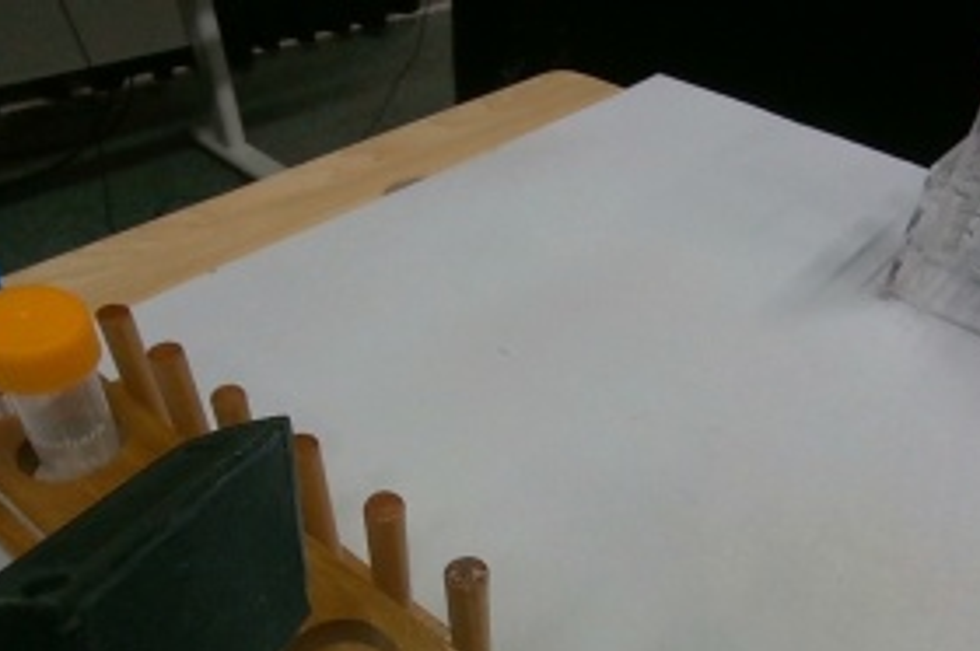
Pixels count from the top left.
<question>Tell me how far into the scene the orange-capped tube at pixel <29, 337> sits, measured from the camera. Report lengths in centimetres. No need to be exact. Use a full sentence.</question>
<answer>The orange-capped tube at pixel <29, 337> is at a depth of 14 centimetres.</answer>
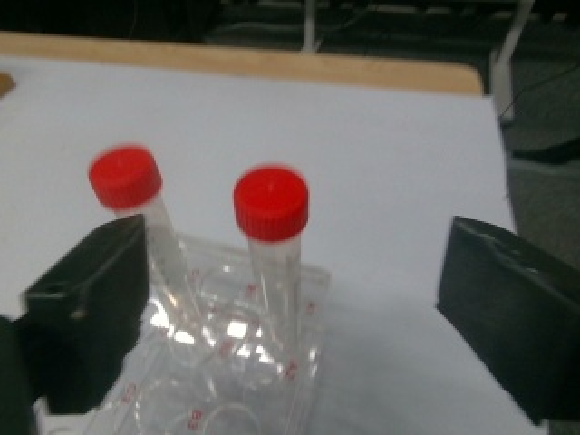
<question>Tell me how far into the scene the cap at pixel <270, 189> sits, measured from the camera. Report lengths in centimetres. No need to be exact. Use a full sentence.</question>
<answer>The cap at pixel <270, 189> is at a depth of 11 centimetres.</answer>
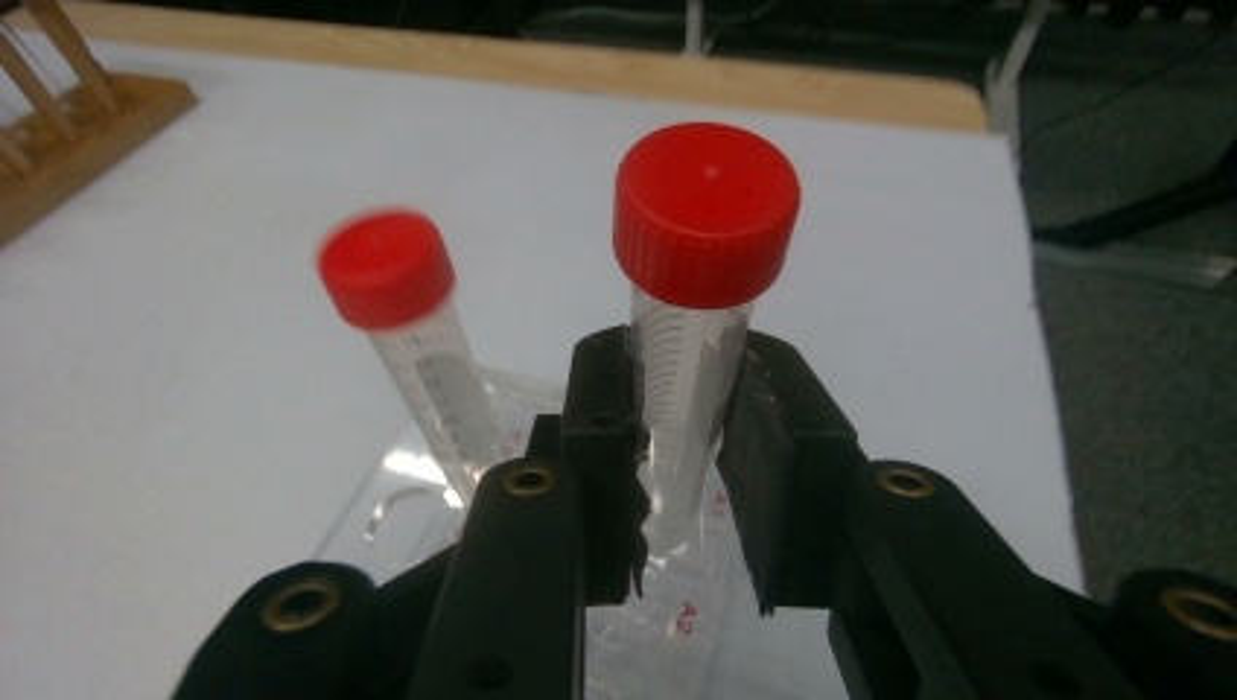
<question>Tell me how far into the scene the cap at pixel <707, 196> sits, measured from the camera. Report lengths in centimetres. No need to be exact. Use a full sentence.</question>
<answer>The cap at pixel <707, 196> is at a depth of 6 centimetres.</answer>
